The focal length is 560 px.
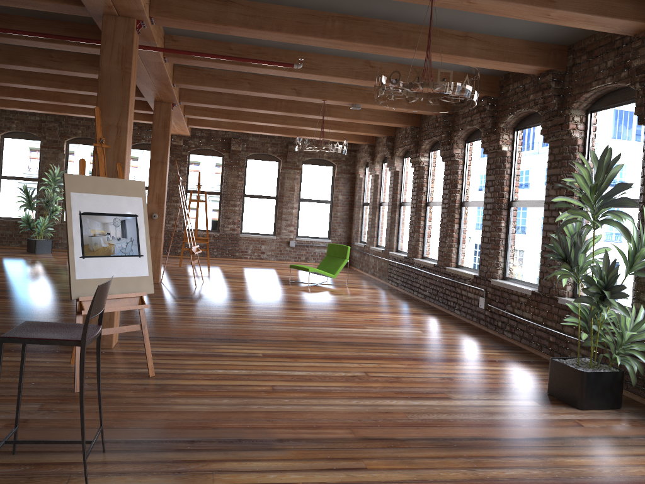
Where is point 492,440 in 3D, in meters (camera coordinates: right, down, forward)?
(1.11, 1.47, 3.65)

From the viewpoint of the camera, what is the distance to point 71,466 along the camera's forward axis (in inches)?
114

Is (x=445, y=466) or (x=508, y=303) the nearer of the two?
(x=445, y=466)

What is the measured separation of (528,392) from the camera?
478 centimetres

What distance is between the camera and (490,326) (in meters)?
7.31

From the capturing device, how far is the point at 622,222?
422 centimetres

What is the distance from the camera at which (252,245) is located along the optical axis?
14.6 m

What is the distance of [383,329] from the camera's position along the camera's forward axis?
23.0 feet

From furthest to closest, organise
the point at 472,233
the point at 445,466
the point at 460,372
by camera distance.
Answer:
1. the point at 472,233
2. the point at 460,372
3. the point at 445,466

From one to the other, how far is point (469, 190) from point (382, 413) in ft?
17.4

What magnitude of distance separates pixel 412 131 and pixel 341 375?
252 inches

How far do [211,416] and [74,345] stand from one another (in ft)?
4.38

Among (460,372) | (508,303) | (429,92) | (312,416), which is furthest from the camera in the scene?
(508,303)

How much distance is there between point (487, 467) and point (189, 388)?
2.22 metres

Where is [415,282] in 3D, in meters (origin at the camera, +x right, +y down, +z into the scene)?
(1.68, 1.20, 10.11)

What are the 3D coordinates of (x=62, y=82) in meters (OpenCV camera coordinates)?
(-4.28, -2.20, 9.16)

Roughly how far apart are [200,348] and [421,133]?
6.32 m

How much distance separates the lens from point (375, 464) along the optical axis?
3173mm

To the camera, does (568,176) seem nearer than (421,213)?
Yes

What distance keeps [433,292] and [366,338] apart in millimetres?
3152

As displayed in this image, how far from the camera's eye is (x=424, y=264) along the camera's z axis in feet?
31.9

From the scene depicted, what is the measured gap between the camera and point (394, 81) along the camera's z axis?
4.04 m

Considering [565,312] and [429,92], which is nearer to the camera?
[429,92]
